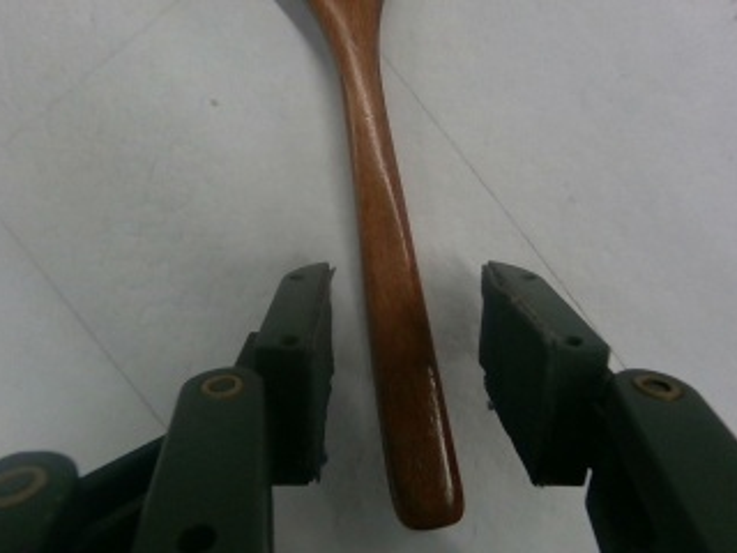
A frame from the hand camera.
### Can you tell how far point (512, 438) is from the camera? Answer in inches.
around 3.3 inches

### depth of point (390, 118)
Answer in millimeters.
around 115 millimeters

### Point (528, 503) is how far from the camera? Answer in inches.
around 4.8 inches

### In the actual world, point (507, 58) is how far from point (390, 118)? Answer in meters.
around 0.030 meters

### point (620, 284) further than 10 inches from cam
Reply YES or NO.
NO

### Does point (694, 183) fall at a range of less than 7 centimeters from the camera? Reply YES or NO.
NO

